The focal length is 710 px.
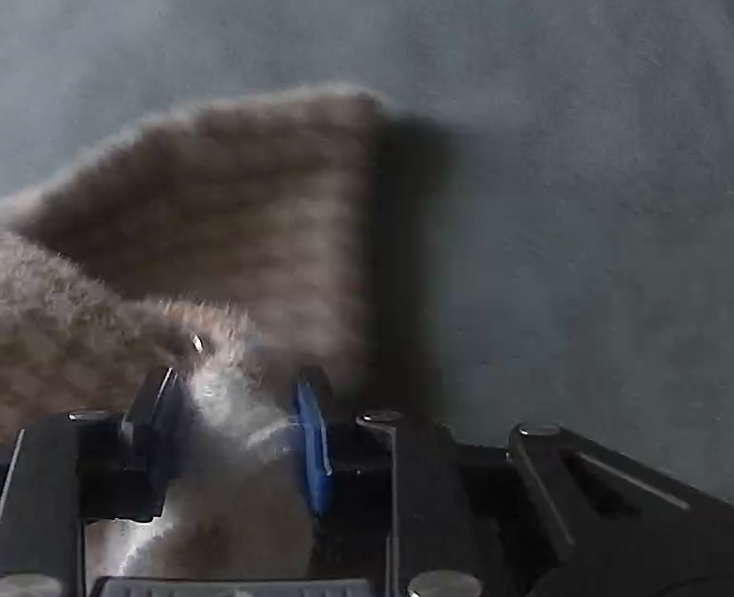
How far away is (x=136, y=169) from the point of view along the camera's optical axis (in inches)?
6.55

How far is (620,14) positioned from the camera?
0.17m

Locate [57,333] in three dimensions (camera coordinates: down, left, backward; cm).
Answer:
(0.8, 6.0, -13.1)

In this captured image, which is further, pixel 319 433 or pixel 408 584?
pixel 319 433

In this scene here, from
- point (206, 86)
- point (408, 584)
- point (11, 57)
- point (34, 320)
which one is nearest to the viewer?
point (408, 584)

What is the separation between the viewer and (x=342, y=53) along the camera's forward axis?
0.670 feet

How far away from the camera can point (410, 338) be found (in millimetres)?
161

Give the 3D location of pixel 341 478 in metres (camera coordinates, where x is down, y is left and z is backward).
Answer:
(0.023, 0.003, -0.090)

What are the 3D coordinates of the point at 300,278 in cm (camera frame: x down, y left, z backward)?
(-0.4, 1.4, -15.3)

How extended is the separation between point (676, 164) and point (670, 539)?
100 mm

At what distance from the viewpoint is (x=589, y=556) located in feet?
0.23

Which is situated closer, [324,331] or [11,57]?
[324,331]

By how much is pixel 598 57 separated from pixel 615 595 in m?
0.14

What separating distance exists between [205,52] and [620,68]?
14.1 cm

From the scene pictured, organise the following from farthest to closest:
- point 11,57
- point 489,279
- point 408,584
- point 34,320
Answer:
point 11,57 → point 489,279 → point 34,320 → point 408,584

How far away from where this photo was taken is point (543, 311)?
15.0cm

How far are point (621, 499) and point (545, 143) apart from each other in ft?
0.34

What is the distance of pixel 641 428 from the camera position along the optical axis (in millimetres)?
132

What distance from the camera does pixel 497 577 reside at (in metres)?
0.07

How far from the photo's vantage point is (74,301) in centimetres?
13.3

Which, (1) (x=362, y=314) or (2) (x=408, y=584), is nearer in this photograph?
(2) (x=408, y=584)

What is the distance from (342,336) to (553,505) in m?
0.08

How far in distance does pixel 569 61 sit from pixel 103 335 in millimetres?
128
